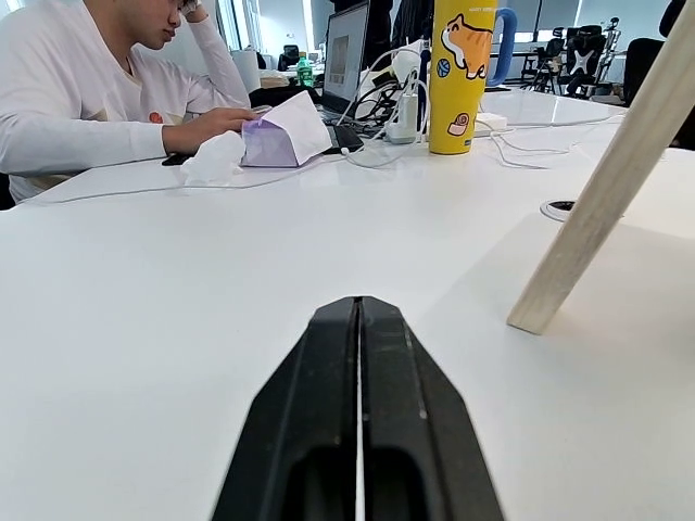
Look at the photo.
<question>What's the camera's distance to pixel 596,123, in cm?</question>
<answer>Roughly 66.7cm from the viewpoint.</answer>
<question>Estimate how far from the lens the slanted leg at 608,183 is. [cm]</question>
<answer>13.7cm from the camera.</answer>
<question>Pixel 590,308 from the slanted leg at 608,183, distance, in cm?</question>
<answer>approx 9.4cm</answer>
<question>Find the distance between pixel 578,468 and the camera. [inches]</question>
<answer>About 4.9in.</answer>
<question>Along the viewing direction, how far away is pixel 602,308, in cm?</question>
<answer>I'd estimate 20.0cm.</answer>
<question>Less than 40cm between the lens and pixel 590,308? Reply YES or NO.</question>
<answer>YES</answer>
